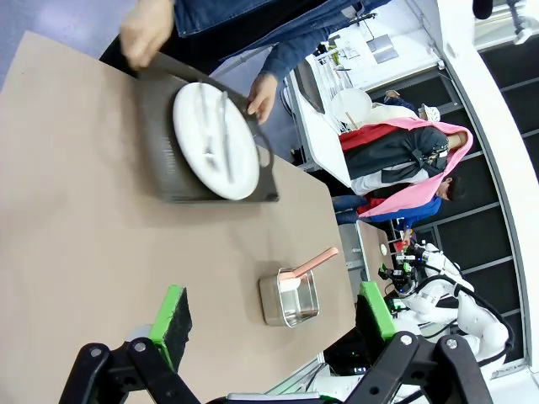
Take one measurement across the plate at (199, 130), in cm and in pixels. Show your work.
True span ≈ 25.5 cm
Edge pixels: (188, 84), (244, 197)
Apparent span = √((244 - 188)² + (197 - 84)²) = 126 px
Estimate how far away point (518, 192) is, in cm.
320.7
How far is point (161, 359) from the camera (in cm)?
8.8
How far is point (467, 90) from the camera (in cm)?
356.2
